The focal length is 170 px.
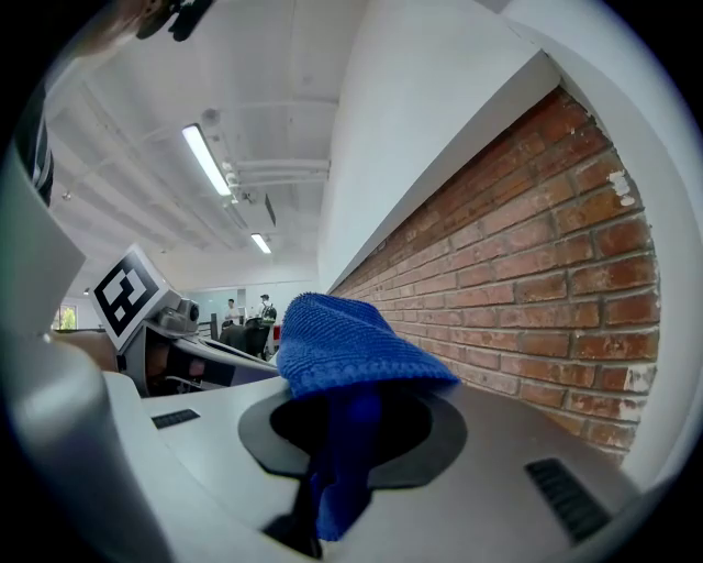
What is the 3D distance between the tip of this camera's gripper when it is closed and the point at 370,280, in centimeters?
110.4

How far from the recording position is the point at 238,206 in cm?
206.0

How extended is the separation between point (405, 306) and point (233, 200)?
263.5 centimetres

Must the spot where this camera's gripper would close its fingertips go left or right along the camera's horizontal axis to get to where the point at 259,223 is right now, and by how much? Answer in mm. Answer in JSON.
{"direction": "left", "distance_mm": 1715}

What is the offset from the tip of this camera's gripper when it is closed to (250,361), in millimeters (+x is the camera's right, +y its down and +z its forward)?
(-89, 17, 24)

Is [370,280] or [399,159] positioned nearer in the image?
[399,159]

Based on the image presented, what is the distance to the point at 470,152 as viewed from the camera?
0.966ft

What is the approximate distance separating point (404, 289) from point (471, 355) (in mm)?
418

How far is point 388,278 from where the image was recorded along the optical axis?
36.89 inches

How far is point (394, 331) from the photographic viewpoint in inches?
35.25

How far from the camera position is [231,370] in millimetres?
117

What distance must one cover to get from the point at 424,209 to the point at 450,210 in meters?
0.136

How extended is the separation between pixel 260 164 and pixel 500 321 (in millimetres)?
2340

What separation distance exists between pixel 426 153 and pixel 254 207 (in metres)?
2.670

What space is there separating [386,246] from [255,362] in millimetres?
885

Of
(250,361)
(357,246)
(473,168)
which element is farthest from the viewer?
(357,246)

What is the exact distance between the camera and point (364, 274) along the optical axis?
4.409ft

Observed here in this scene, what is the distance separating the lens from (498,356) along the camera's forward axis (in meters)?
0.335

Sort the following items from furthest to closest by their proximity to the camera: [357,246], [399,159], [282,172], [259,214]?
1. [259,214]
2. [282,172]
3. [357,246]
4. [399,159]

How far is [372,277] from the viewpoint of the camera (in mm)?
1158

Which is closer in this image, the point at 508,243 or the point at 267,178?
the point at 508,243

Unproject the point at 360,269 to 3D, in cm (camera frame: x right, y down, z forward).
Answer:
(5.0, -12.6, 140.6)

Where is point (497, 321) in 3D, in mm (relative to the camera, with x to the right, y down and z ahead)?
(364, 94, 346)

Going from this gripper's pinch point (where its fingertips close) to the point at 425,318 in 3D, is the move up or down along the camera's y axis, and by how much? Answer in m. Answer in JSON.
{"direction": "down", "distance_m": 0.083}

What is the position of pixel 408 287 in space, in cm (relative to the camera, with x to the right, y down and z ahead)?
(24.6, 1.3, 75.2)

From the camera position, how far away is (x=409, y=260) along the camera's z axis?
2.367 ft

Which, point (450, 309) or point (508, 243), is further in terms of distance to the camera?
point (450, 309)
